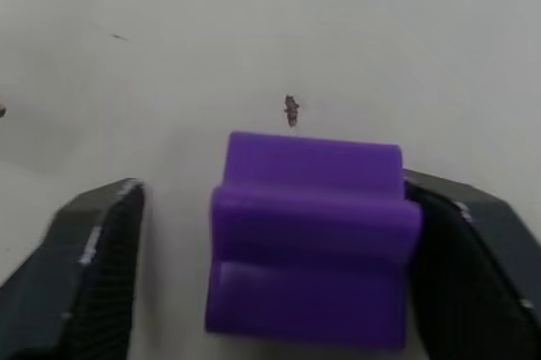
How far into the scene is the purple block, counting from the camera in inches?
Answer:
about 3.2 inches
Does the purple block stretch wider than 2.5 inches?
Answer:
no
